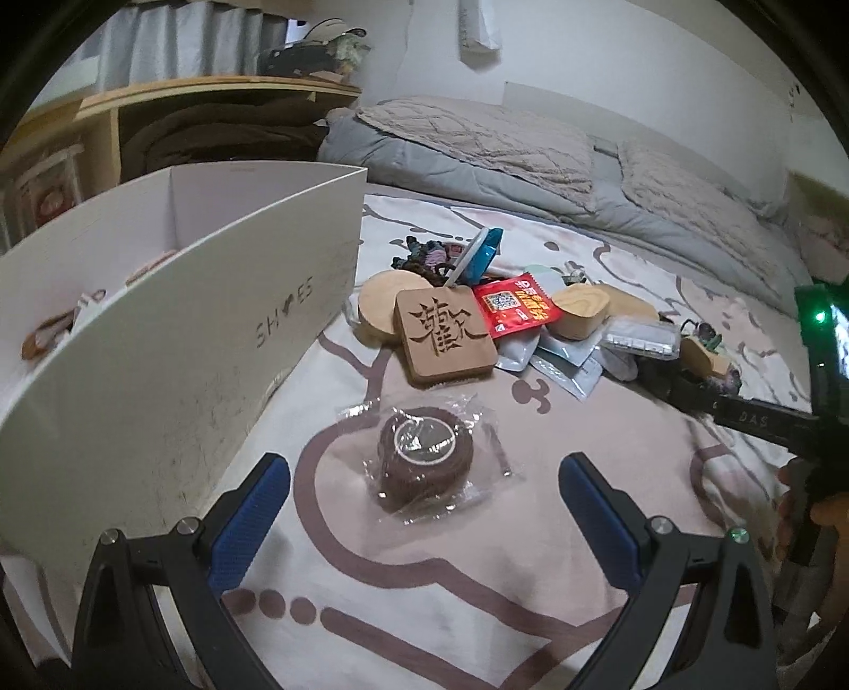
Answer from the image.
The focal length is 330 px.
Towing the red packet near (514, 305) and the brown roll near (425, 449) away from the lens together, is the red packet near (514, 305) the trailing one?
no
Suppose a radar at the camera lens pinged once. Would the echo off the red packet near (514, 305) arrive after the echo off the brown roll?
yes
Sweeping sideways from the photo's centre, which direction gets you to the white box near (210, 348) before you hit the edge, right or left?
left
